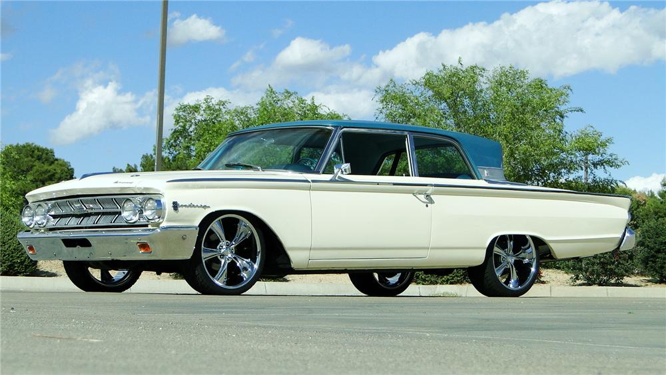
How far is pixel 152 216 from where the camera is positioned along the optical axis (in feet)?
25.4

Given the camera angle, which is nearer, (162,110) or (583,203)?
(583,203)

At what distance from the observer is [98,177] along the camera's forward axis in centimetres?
843

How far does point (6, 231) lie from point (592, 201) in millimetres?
13296

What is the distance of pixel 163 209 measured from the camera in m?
7.71

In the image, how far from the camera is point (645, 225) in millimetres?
21141

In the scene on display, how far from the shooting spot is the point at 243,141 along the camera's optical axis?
955 cm

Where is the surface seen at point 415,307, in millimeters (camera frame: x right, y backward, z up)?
(663, -7324, -961)

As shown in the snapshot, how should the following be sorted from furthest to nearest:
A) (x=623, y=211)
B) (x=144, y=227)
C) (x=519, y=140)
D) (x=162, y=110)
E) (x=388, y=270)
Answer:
(x=519, y=140) > (x=162, y=110) > (x=623, y=211) > (x=388, y=270) > (x=144, y=227)

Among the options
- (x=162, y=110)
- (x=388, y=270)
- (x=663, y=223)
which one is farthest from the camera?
(x=663, y=223)

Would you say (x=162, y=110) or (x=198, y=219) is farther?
(x=162, y=110)

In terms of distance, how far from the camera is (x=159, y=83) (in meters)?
18.3

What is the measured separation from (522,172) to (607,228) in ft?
117

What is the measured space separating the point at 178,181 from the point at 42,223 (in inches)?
65.3

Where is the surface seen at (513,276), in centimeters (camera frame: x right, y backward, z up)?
(204, -1032, -100)

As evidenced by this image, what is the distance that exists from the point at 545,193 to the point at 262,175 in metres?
3.69

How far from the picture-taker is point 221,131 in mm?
70625

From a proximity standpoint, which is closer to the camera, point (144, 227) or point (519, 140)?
point (144, 227)

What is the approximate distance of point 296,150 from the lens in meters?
9.18

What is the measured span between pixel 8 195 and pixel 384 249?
66715mm

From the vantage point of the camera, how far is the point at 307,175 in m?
8.69

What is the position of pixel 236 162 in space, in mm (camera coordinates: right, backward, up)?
(-967, -9211, 251)

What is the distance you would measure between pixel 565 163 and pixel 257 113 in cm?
2986
